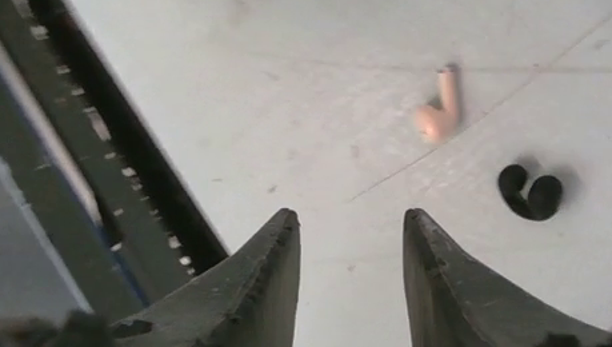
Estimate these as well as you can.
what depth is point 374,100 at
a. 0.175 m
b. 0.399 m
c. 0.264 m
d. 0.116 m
c.
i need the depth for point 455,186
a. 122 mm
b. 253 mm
b.
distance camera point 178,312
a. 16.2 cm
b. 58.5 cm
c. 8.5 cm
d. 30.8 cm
c.
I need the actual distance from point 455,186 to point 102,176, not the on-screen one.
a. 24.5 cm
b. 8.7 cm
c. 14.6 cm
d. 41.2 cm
a.
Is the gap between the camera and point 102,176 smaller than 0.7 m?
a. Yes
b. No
a.
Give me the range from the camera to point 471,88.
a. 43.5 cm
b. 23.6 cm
b.
